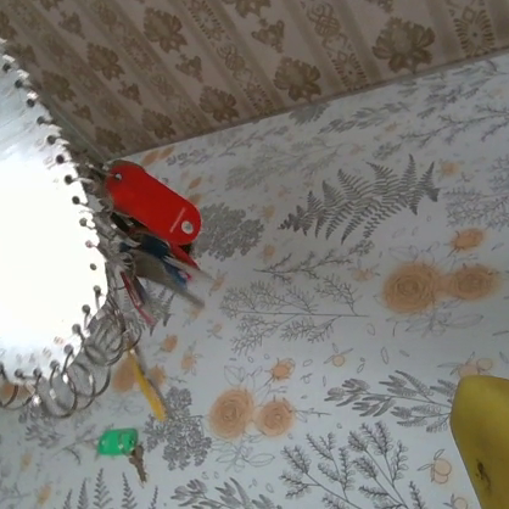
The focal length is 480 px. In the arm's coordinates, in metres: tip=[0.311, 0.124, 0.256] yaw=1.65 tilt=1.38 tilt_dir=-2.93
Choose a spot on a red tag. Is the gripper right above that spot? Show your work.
Red tag: pixel (154, 205)
Where the gripper would land: below the picture
Offset right in the picture ~ -0.044 m
Offset up in the picture ~ 0.120 m
Picture right, in the arm's axes = (cos(yaw), sin(yaw)) = (cos(1.65), sin(1.65)) = (-0.079, 0.997)
Picture up, in the arm's axes = (-sin(yaw), cos(yaw)) = (-0.997, -0.079)
Move = offset right * picture right + offset up * picture up = -0.044 * (-0.079, 0.997) + 0.120 * (-0.997, -0.079) = (-0.116, -0.053) m
New position = tip + move = (0.311, 0.124) + (-0.116, -0.053) = (0.195, 0.071) m
Length of the move = sqrt((-0.116)**2 + (-0.053)**2) = 0.128 m
Lined up (within 0.02 m)? 0.128 >= 0.02, so no
